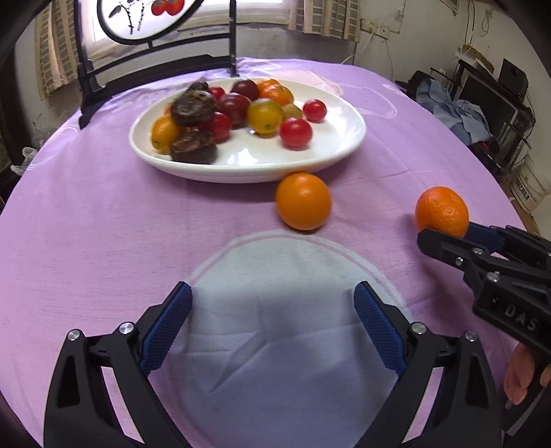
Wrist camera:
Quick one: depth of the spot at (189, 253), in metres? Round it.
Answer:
0.13
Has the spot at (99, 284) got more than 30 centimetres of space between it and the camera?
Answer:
nope
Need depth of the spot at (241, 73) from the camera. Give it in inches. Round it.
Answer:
14
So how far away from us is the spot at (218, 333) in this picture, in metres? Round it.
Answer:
0.11
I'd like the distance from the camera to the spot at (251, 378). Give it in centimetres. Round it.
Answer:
9
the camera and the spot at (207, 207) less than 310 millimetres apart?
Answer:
yep
